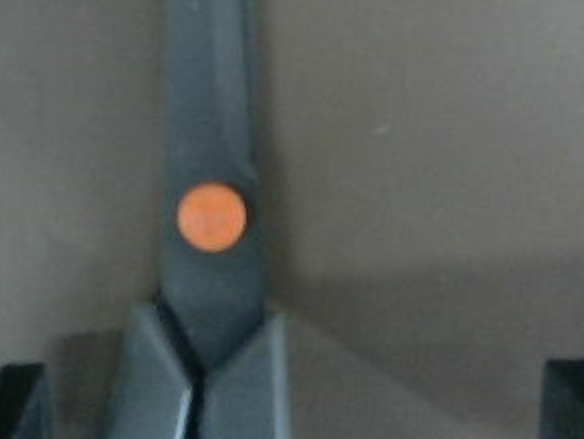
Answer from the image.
I want to know how far pixel column 544, row 383 is from the camera.
A) 4.1 in
B) 6.0 in
B)

9 in: is pixel column 132, row 247 farther than that from the camera?
A) No
B) Yes
A)

Distance of pixel column 227, row 397 from the lens?
A) 5.8 in
B) 3.4 in
C) 2.0 in
D) 9.8 in
A)

What's the 3D distance pixel column 227, row 397 to pixel column 182, row 253?
A) 9.3 in
B) 4.3 in
C) 0.9 in
D) 2.0 in
C)

Estimate the camera's range to pixel column 100, row 227.
A) 10.2 in
B) 5.8 in
B)

Pixel column 195, row 183: more than 3.4 in from the lens or not?
A) Yes
B) No
A)

From where this photo was taken, how far away is pixel column 182, row 253?
A) 1.2 in
B) 12.6 in
C) 2.6 in
D) 5.7 in
D)

How far would I have to move to get from pixel column 100, row 227 to pixel column 477, row 35 in a straight line?
A) 1.5 in
B) 2.6 in
B)

